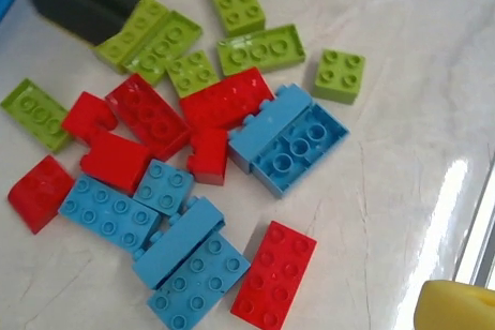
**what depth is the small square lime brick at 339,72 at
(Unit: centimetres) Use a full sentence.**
In camera coordinates, the small square lime brick at 339,72 has a depth of 30.4 cm.

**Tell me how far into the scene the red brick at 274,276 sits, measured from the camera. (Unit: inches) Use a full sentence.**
The camera sees the red brick at 274,276 at a depth of 10.2 in.

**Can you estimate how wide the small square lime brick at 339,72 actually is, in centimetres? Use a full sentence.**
From the image, the width of the small square lime brick at 339,72 is estimated at 3.2 cm.

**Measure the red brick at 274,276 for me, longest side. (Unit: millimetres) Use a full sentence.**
The physical length of the red brick at 274,276 comes to roughly 63 mm.

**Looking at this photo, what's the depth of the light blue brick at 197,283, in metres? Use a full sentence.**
Along the camera's viewing axis, the light blue brick at 197,283 is 0.260 m out.

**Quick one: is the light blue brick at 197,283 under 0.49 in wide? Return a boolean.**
False

